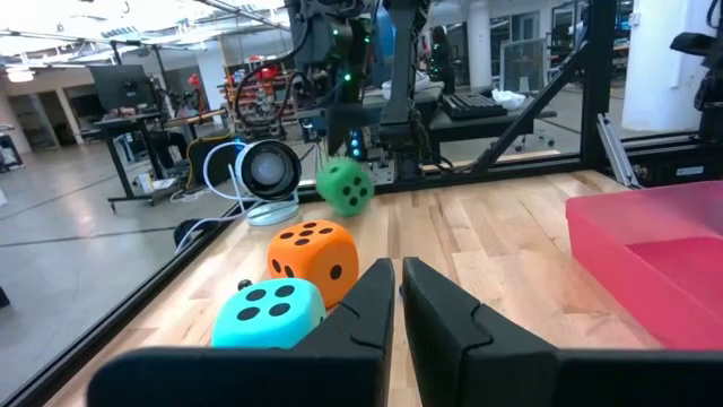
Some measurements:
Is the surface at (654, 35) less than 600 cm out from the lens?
Yes
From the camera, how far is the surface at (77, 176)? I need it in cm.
503.6 cm
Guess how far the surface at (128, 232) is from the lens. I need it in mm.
3287 mm
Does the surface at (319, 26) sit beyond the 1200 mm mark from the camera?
No
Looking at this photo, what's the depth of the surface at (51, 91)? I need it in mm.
4927 mm
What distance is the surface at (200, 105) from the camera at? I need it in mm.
4657 mm
